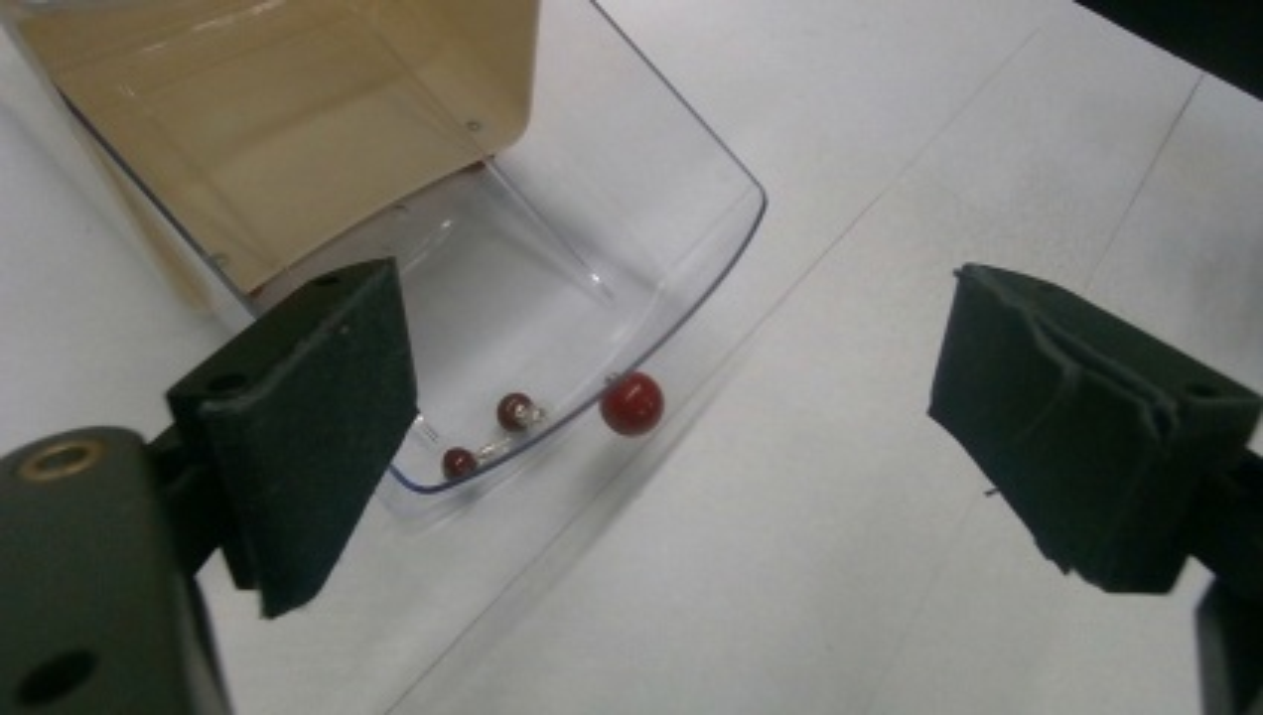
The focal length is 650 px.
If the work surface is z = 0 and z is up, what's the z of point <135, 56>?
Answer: 3.0 centimeters
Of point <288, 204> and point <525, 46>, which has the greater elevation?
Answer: point <525, 46>
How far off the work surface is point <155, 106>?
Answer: 2.4 centimeters
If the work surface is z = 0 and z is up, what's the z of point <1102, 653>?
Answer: 0.0 centimeters
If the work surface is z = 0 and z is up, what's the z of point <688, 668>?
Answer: 0.0 centimeters
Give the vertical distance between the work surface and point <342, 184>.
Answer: 1.7 centimeters
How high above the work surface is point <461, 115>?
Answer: 1.9 centimeters
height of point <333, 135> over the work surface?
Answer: 1.9 centimeters
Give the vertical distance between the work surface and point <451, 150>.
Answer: 1.7 centimeters
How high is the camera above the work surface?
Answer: 17.9 centimeters
